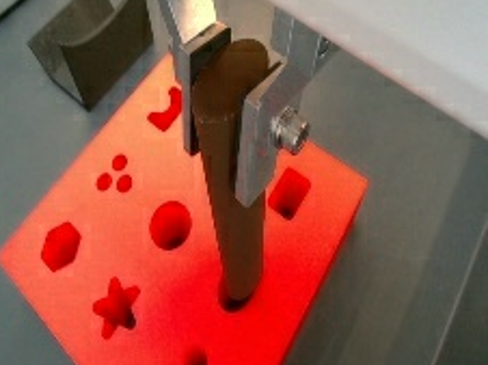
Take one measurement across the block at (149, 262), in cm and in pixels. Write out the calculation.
True size ~ 23.0 cm
Edges: (44, 199), (288, 346)
Size in the image = sqrt((288 - 44)**2 + (346 - 199)**2) = 285 px
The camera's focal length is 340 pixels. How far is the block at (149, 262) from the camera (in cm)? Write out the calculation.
Distance = focal length * true size / size in the image = 340 * 23.0 / 285 = 27.4 cm
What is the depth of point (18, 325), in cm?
31.7
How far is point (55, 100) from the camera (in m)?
0.430
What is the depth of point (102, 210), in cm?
29.6
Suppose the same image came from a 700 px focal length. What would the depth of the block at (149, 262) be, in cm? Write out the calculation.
Distance = focal length * true size / size in the image = 700 * 23.0 / 285 = 56.5 cm
